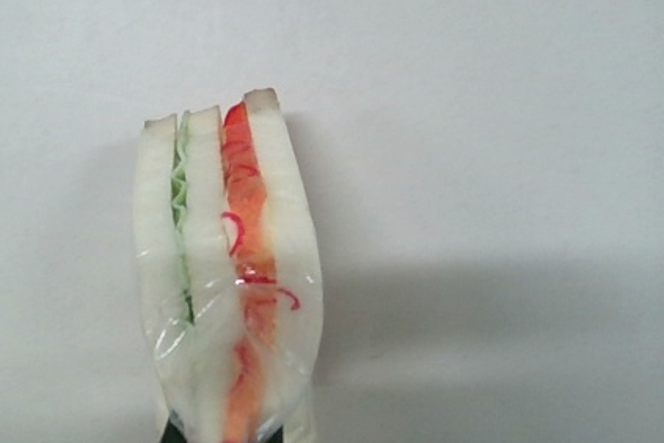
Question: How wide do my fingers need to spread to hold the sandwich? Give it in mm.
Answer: Close to 49 mm.

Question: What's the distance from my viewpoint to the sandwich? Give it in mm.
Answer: 163 mm from the camera.

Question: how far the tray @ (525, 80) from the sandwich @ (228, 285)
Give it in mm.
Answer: About 152 mm apart.

